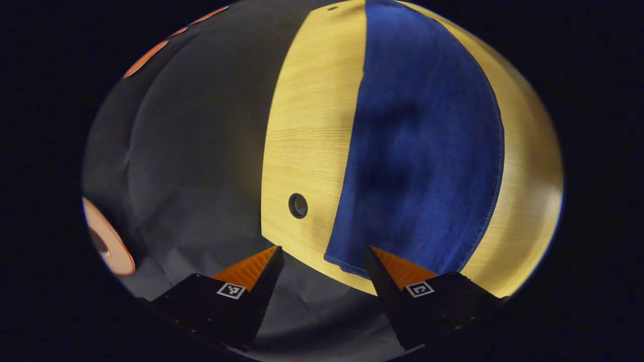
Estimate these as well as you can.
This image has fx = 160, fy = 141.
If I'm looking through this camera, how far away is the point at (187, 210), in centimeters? 24.2
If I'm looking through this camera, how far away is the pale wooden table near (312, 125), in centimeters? 28.2
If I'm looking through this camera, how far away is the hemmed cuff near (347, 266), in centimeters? 24.2
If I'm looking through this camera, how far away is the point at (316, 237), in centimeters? 29.2
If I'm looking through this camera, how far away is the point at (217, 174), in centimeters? 29.3
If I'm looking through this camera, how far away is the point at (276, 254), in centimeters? 13.1
